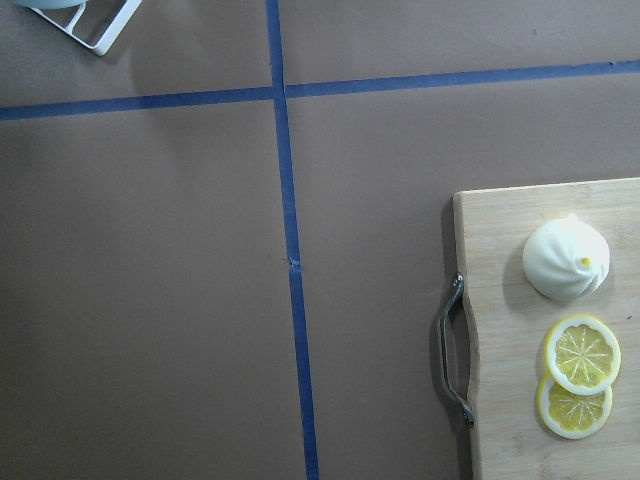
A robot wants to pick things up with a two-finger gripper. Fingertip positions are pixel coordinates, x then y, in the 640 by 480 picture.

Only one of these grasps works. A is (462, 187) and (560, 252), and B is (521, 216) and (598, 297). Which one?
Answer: B

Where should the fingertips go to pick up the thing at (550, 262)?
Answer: [[556, 313], [561, 206]]

